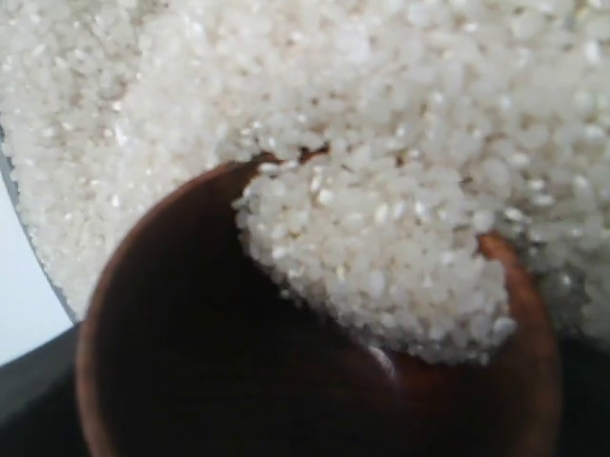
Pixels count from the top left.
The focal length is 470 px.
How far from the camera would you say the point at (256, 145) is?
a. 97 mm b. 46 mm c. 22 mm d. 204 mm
a.
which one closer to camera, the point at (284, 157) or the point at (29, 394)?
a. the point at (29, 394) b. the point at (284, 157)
a.
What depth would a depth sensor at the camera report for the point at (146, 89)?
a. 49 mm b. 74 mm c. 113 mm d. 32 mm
c.
